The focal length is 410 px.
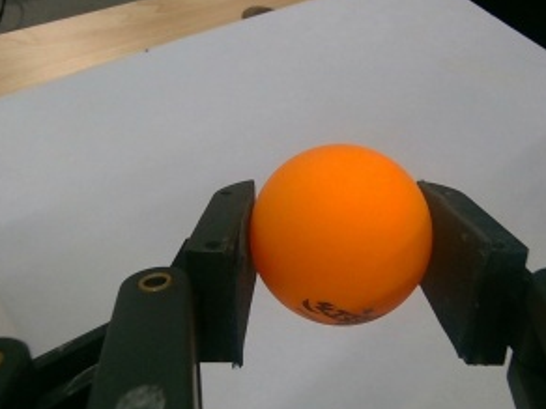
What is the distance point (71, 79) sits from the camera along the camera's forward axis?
12.86 inches

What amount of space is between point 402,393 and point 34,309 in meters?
0.208

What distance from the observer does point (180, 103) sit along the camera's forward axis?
32.6 cm

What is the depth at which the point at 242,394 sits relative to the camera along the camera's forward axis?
0.692ft

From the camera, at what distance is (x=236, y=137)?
0.314 meters

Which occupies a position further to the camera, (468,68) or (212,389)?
(468,68)

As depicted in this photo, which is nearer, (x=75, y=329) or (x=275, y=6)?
(x=75, y=329)

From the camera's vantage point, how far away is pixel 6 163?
27.6 cm

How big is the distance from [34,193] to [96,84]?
10.7 centimetres

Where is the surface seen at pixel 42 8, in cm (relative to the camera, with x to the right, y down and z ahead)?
(-79.1, -67.5, 143.5)

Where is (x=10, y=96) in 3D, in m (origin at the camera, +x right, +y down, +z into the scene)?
(-0.194, -0.080, 0.310)

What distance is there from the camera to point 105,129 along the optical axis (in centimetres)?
30.2

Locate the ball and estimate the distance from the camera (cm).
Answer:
(337, 234), 6.9 cm

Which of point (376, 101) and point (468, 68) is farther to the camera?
point (468, 68)

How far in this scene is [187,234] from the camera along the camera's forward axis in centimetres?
26.1

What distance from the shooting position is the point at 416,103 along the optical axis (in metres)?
0.369

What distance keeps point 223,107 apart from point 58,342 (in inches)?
7.96

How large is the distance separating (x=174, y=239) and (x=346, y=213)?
0.669ft
